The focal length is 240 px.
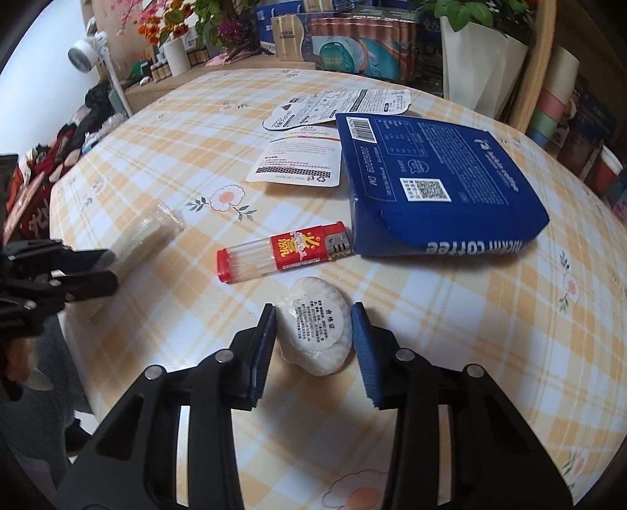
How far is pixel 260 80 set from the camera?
37.4 cm

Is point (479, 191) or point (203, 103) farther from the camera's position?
point (203, 103)

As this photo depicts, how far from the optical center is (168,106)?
37.2 cm

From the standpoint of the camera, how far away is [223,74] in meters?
0.46

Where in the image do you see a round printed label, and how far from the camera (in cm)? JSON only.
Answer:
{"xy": [316, 334], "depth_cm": 11.0}

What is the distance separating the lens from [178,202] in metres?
0.19

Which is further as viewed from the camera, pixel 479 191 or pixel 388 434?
pixel 479 191

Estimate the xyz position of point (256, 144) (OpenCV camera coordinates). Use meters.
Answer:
(-0.060, -0.111, 0.230)

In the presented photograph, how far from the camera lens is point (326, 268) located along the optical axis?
147 millimetres

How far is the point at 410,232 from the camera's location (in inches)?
4.50

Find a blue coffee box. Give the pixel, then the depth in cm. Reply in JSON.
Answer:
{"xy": [435, 184], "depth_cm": 12.7}

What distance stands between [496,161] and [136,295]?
292mm

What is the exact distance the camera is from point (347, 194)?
18.0 cm

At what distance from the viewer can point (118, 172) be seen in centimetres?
24.5

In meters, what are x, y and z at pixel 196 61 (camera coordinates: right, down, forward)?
(-0.596, -0.961, 0.828)

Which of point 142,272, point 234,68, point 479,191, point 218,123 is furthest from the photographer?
point 234,68

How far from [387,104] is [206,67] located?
99.9cm

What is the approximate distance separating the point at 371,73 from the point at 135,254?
0.47 meters

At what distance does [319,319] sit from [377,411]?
0.06m
